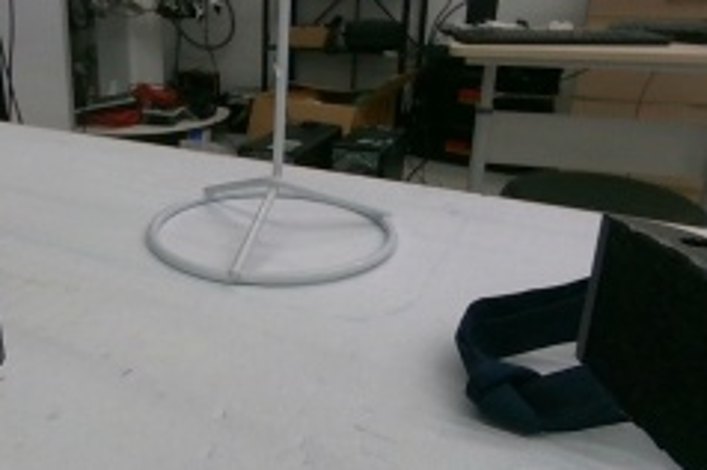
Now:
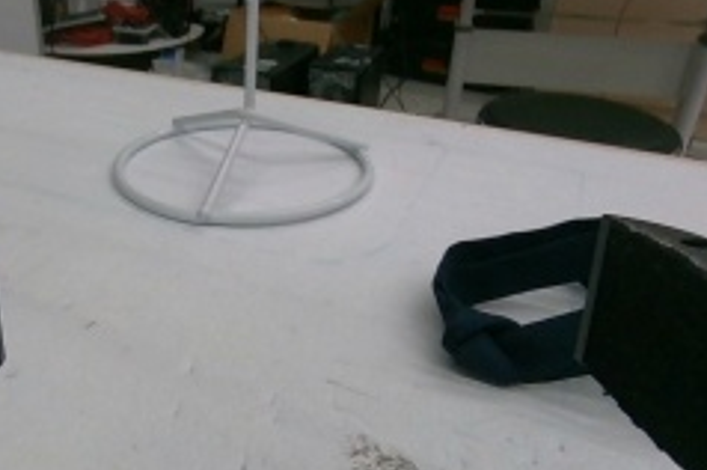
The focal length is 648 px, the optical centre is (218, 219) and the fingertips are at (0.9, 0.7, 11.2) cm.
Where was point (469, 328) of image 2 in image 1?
[491, 376]
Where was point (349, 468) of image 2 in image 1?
out of view
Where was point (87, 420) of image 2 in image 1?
[124, 459]
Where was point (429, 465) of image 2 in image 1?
out of view
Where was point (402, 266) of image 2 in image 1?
[426, 324]
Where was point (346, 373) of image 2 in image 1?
[373, 420]
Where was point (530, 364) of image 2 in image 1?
[552, 413]
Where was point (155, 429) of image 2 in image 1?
[190, 468]
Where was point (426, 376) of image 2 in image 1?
[451, 425]
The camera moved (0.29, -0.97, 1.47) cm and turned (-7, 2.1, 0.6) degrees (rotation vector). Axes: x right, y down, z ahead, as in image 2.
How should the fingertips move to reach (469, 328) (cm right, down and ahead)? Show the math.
Same point in image 1: (491, 376)
Lens distortion: small
Corrected for the turn = (491, 376) rotated by (7, -2.1, -0.6) degrees = (459, 290)
Parallax in y = 290 - 328 = -38 px
Pixels from centre = 290 - 219 = 71 px
Depth = (focal length × move down - pixels from centre × move ahead) / parallax = (648 × (-0.97) - 71 × 1.47) / (-38) = (-628.56 - 104.37) / (-38) = -732.93 / (-38) = 19.3 cm
Right of the camera = (x - centre x) × depth / focal length = (469 - 218) × 19.3 / 648 = 7.5 cm
Down from the camera = (y - centre y) × depth / focal length = (328 - 219) × 19.3 / 648 = 3.2 cm
From the fingertips = (right, down, depth) - fingertips = (7.5, 3.2, 19.3) - (0.9, 0.7, 11.2) = (6.6, 2.5, 8.1) cm
Would the fingertips close on that exact spot? no
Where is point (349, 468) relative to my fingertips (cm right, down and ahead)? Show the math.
Same point in image 1: out of view, so can't triangulate
Estimated depth ≈ 17.0 cm
Right of the camera = (x - centre x) × depth / focal length = (349 - 218) × 17.0 / 648 = 3.4 cm
Down from the camera = (y - centre y) × depth / focal length = (468 - 219) × 17.0 / 648 = 6.5 cm
From the fingertips = (right, down, depth) - fingertips = (3.4, 6.5, 17.0) - (0.9, 0.7, 11.2) = (2.5, 5.8, 5.8) cm
Would the fingertips close on that exact spot? no
